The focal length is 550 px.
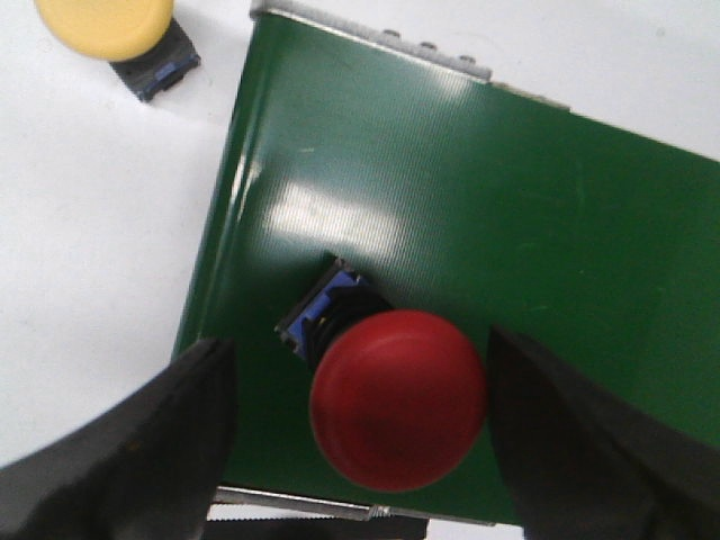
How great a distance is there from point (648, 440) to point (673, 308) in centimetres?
16.1

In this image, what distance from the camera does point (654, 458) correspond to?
2.80 inches

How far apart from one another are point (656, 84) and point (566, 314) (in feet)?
0.489

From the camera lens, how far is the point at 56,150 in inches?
9.08

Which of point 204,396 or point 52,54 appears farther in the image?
point 52,54

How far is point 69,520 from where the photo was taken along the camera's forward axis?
0.202 ft

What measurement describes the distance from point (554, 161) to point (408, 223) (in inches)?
2.27

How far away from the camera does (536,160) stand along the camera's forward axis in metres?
0.197

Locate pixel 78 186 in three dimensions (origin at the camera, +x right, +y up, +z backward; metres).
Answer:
(-0.119, 0.025, -0.233)

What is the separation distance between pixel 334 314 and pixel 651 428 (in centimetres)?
8.5

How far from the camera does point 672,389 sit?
218 mm

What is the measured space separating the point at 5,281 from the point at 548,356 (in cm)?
22.2

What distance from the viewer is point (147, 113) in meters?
0.236

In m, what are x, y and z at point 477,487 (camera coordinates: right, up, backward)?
(0.043, -0.090, -0.206)

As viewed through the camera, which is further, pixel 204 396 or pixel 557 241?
pixel 557 241

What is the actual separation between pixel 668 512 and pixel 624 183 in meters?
0.162

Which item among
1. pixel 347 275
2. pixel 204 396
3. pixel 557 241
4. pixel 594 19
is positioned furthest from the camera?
pixel 594 19

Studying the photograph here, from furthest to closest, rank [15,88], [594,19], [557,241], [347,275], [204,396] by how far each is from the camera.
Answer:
1. [594,19]
2. [15,88]
3. [557,241]
4. [347,275]
5. [204,396]

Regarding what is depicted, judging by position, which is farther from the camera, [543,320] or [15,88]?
[15,88]

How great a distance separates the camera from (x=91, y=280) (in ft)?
0.780

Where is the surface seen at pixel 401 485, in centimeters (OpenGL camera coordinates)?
(0.8, -5.0, -11.6)

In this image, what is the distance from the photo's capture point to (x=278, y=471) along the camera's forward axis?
190 mm

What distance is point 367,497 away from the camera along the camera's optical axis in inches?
7.73
